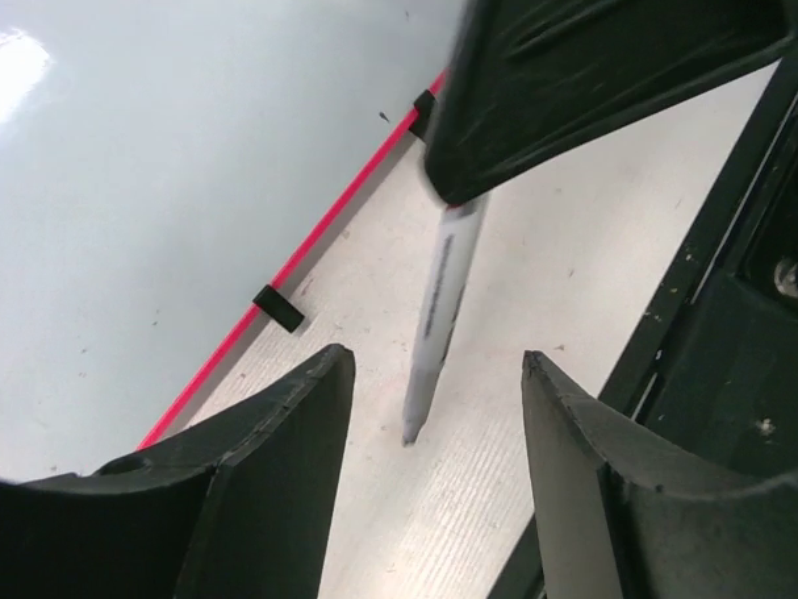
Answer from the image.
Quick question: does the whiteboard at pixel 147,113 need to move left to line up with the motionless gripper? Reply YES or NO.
NO
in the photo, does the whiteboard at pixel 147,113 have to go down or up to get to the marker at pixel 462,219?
down
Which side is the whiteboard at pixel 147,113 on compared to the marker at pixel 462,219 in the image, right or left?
left
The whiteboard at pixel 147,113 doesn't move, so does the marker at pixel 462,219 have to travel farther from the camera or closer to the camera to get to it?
farther
